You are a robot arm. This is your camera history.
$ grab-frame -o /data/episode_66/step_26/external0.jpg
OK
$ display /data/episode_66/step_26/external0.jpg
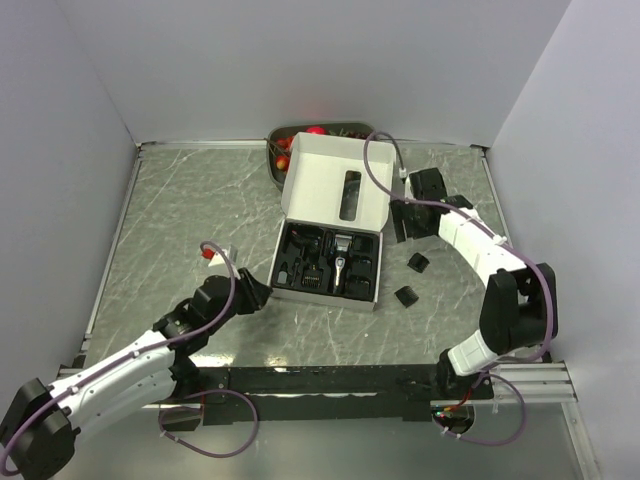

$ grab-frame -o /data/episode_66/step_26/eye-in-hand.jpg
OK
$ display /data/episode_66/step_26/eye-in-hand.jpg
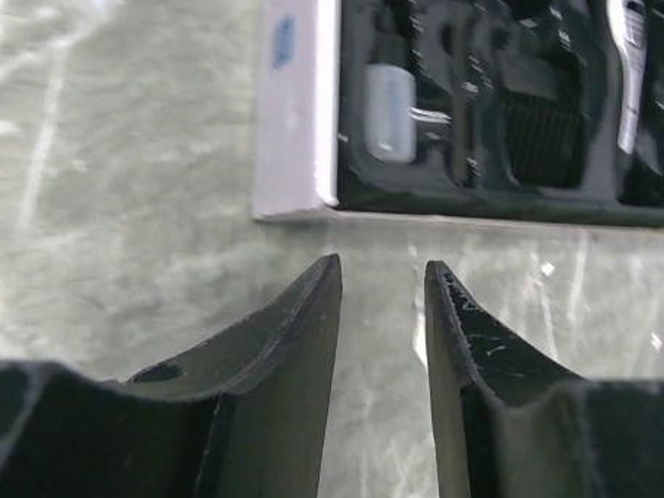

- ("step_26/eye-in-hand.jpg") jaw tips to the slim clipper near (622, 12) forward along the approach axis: 16.5 cm.
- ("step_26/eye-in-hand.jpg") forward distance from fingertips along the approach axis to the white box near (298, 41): 7.3 cm.
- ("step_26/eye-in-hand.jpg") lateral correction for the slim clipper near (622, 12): Right.
